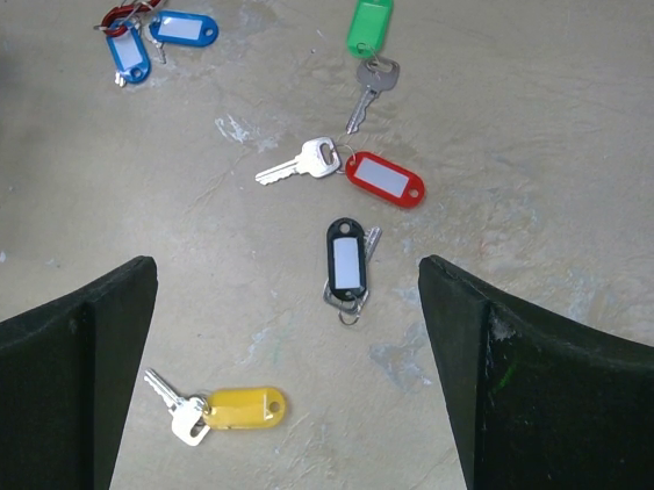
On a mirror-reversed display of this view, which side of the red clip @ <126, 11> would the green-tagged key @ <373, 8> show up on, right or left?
Left
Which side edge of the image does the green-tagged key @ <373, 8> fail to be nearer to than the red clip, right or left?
Left
